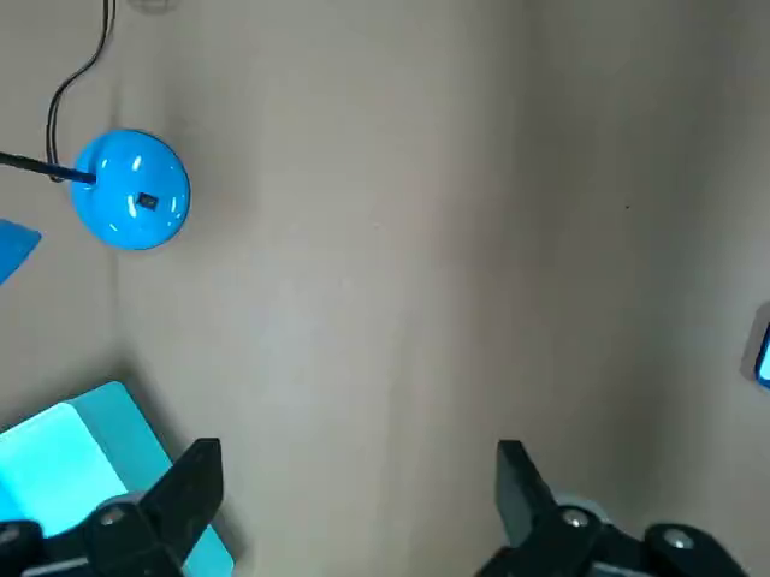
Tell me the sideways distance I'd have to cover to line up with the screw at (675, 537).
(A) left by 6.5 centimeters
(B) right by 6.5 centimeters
B
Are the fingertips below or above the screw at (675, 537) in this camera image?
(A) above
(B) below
A
